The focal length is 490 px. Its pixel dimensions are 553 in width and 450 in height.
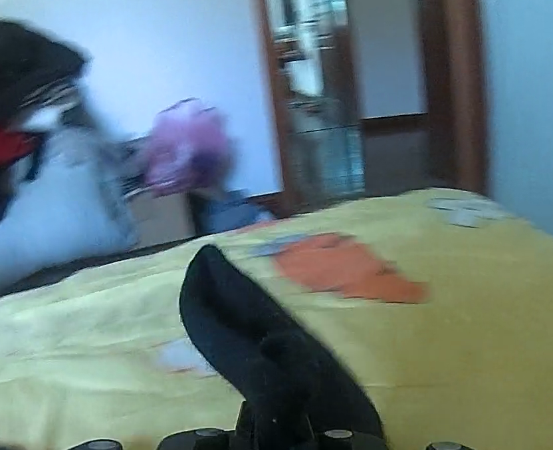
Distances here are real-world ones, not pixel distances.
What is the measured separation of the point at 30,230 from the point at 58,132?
1.252 ft

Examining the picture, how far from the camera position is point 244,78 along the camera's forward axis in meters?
2.101

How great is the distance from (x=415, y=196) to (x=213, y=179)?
1526 millimetres

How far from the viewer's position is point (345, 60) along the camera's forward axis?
3817mm

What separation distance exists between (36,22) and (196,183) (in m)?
1.057

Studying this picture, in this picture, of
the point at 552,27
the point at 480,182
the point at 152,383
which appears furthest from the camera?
the point at 480,182

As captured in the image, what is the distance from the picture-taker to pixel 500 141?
1079 millimetres

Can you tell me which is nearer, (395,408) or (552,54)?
(395,408)

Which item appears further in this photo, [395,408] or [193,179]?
[193,179]

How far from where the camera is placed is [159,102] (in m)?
2.084

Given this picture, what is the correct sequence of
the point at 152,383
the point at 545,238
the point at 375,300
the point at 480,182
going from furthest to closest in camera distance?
the point at 480,182 > the point at 545,238 > the point at 375,300 > the point at 152,383

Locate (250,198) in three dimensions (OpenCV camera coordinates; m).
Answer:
(-0.117, -0.124, 2.265)

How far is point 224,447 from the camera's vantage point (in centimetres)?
9.3

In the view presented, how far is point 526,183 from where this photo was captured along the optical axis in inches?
39.88

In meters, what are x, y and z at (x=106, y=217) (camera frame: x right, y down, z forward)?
(-0.588, -0.037, 1.653)

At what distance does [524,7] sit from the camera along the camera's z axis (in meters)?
0.873

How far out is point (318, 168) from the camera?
333.4 centimetres

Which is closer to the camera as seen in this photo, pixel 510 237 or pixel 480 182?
pixel 510 237

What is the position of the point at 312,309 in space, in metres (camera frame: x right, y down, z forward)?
(0.027, 0.063, 0.367)

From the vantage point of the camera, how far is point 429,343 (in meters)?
0.301

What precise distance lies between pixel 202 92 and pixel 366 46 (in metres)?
2.082

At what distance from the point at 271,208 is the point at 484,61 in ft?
4.518

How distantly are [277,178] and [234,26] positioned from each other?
2.346 ft
